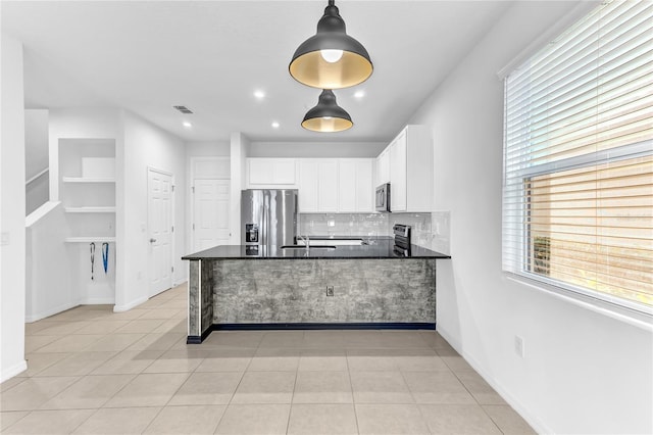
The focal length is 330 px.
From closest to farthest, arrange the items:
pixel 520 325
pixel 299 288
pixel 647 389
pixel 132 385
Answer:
pixel 647 389, pixel 520 325, pixel 132 385, pixel 299 288

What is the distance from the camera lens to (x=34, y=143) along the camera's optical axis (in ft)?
16.4

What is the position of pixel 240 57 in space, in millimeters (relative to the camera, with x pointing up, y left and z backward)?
(1404, 758, -2857)

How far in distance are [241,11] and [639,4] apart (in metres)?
2.12

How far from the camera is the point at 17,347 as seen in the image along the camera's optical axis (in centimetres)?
262

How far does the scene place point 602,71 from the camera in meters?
1.44

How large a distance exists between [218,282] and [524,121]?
315 centimetres

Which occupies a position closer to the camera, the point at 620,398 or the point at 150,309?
the point at 620,398

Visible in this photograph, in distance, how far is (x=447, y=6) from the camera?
2.15 metres

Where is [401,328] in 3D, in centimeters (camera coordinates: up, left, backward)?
(-123, -83, -360)

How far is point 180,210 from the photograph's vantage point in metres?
5.89

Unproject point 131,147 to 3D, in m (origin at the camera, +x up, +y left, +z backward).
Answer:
(0.95, 2.65, -4.41)

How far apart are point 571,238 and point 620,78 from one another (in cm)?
75

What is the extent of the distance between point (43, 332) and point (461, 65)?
5.05 metres

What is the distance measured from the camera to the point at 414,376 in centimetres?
255

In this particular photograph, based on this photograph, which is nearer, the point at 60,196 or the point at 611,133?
the point at 611,133

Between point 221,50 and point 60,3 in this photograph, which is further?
point 221,50

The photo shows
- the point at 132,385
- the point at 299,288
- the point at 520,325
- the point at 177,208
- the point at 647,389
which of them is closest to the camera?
the point at 647,389

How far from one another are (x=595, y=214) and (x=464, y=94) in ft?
5.65

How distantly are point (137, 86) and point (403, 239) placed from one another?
3579mm

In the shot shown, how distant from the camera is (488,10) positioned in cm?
220

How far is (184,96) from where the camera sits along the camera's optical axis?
3805 millimetres

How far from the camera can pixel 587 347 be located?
1.54 m
